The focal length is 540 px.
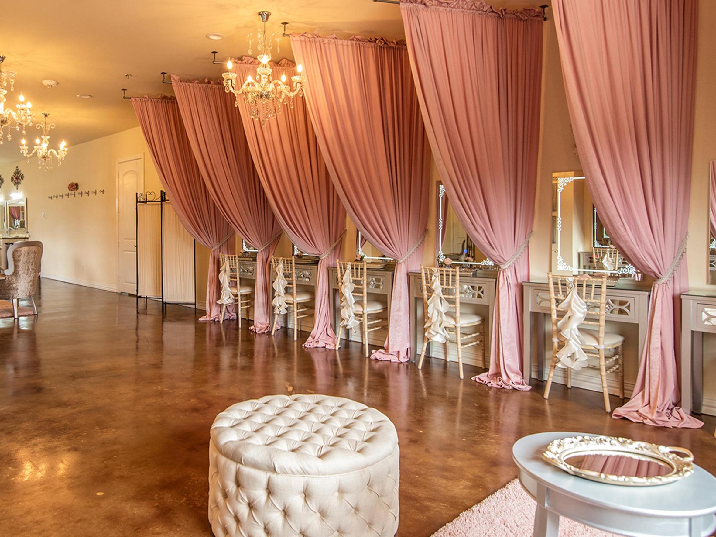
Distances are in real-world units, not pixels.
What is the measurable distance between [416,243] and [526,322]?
139 centimetres

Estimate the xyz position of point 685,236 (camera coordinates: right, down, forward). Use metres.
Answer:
(2.38, -0.25, 4.20)

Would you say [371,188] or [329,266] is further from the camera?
[329,266]

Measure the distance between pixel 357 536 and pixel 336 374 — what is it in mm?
2885

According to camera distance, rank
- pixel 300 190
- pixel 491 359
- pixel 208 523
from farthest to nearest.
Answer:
pixel 300 190 > pixel 491 359 > pixel 208 523

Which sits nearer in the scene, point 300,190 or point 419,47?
point 419,47

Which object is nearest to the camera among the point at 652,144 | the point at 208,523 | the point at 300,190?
the point at 208,523

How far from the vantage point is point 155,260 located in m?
9.58

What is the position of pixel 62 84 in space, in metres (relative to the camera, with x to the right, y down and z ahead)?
(-4.06, -2.52, 6.90)

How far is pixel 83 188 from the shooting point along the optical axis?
11.8 meters

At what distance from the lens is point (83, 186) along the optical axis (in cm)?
1180

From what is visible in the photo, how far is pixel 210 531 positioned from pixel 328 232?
415 cm

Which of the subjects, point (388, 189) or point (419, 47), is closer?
point (419, 47)

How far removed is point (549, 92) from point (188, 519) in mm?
4478

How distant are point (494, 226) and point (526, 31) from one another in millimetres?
1775

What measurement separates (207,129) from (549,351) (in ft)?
15.7

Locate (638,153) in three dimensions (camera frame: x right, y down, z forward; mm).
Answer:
(1995, -839, 4023)

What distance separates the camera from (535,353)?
5.19 meters

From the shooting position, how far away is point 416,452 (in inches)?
136

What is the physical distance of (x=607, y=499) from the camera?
5.46ft

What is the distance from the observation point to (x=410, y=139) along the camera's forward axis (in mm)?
5586

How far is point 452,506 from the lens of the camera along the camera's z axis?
9.26 feet

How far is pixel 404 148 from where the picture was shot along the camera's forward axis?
18.2ft
